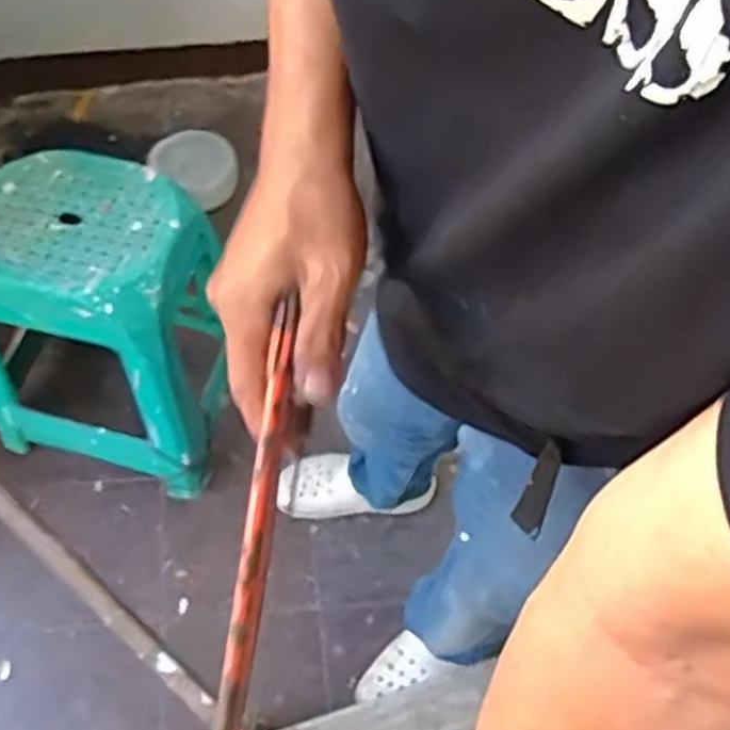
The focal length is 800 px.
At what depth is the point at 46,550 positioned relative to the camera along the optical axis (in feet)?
1.579

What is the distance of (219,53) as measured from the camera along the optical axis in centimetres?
192.4

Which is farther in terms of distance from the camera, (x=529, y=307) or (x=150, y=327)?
(x=150, y=327)

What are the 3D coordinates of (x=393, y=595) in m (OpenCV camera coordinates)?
(0.039, 0.364, 1.255)

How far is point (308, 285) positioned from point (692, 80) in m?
0.198

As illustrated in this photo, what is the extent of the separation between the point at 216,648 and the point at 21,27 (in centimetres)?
136.6

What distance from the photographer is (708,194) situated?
203 mm

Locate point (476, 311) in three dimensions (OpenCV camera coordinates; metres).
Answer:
(0.047, -0.023, 0.363)

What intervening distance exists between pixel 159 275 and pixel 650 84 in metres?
0.874

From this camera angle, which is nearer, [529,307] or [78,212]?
[529,307]

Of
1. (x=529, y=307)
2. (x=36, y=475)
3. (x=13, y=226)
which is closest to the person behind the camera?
(x=529, y=307)

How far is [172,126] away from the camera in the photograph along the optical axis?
178.4 centimetres

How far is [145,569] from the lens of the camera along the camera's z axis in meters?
1.237

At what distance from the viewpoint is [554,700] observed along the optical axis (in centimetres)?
29.3

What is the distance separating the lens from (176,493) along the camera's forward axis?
4.199 feet

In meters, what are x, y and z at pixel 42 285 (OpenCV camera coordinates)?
(-0.406, -0.098, 0.968)

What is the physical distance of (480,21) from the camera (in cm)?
26.3

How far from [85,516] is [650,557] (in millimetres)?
1174

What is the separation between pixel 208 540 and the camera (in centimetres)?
127.8

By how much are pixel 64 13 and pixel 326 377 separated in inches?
69.64

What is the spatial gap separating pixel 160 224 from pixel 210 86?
3.105 ft

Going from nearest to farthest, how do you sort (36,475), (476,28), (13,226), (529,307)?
1. (476,28)
2. (529,307)
3. (13,226)
4. (36,475)
